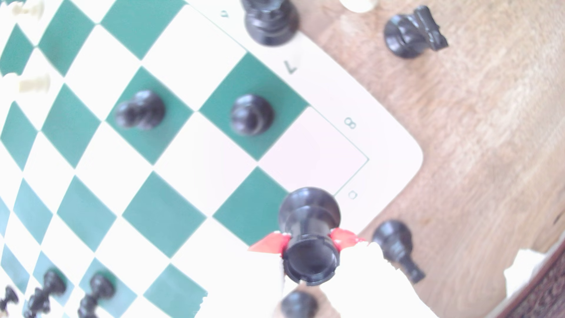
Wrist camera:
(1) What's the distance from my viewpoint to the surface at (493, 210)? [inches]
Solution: 7.0 in
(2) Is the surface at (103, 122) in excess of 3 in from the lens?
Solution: yep
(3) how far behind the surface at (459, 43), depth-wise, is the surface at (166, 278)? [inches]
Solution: 1.0 in
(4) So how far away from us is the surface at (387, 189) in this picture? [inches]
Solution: 6.8 in
